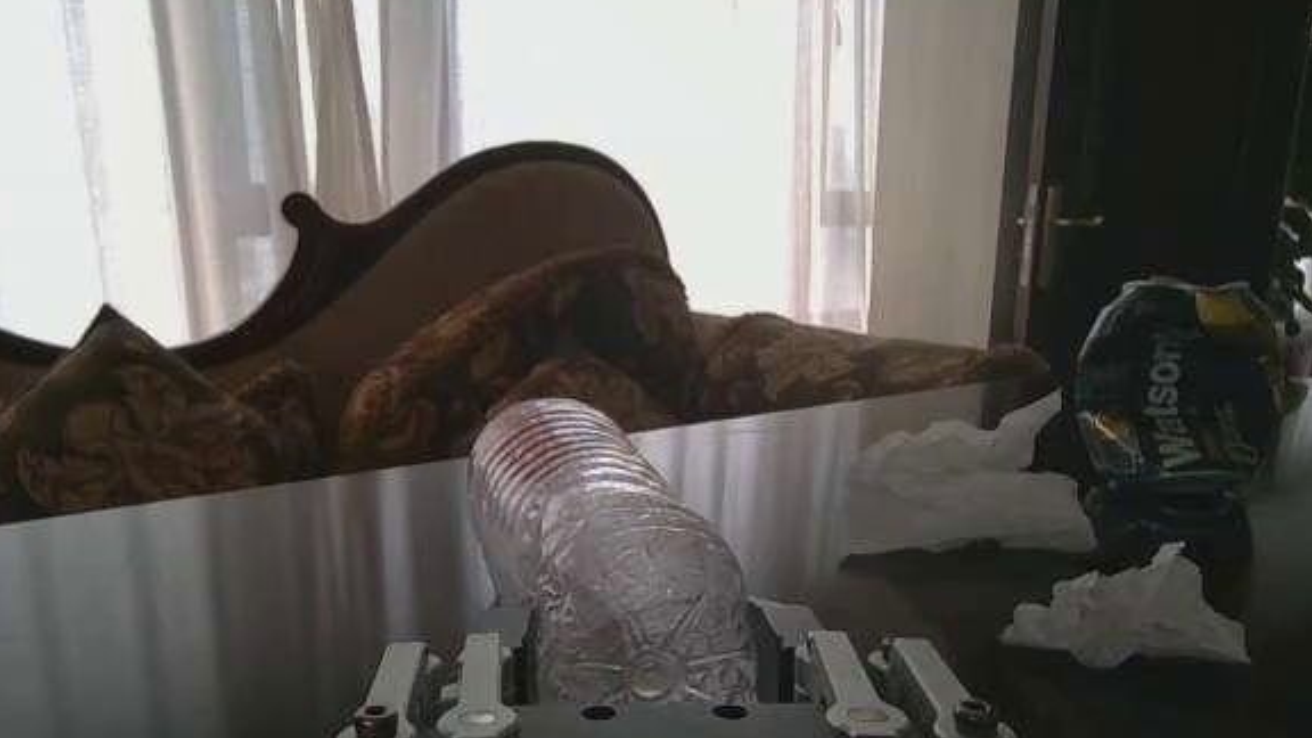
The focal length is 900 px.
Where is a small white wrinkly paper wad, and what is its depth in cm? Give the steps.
Location: (941, 488)
Endpoints: (846, 526), (1059, 475)
Size in the image = √((1059 − 846)² + (526 − 475)²) = 219 px
Real size ≈ 9.4 cm
Depth = focal length × real size ÷ size in the image = 900 × 9.4 ÷ 219 = 38.6 cm
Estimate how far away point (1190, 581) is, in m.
0.276
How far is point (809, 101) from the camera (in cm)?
291.2
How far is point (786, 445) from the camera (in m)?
0.519
